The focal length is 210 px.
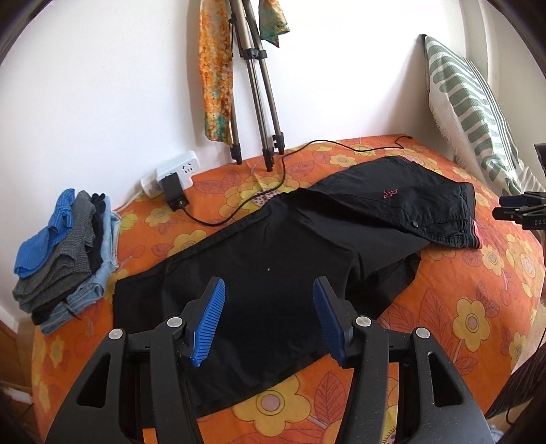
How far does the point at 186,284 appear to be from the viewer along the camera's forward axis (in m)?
0.238

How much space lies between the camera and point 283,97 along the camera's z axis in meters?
0.425

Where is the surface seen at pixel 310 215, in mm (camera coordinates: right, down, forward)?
(59, -16, 296)

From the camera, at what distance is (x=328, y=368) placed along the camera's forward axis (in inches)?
6.38

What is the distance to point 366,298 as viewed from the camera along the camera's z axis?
0.623 ft

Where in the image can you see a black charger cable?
(214,224)

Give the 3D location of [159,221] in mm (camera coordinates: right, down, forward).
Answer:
(-213, -10, 367)

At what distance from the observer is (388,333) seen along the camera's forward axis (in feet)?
0.221

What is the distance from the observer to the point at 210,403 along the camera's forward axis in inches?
5.58

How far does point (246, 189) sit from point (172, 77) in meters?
0.294

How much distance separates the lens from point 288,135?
0.495 m

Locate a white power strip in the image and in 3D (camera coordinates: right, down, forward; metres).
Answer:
[177, 171], at (-0.187, -0.114, 0.388)

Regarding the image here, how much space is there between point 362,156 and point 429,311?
39.3 cm

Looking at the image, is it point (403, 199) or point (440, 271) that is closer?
point (440, 271)

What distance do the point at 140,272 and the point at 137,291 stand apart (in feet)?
0.106

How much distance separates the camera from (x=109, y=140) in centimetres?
34.0

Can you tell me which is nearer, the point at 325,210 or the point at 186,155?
the point at 325,210

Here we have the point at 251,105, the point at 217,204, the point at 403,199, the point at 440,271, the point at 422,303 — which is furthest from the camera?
the point at 251,105

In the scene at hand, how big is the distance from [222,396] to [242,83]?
1.716 ft
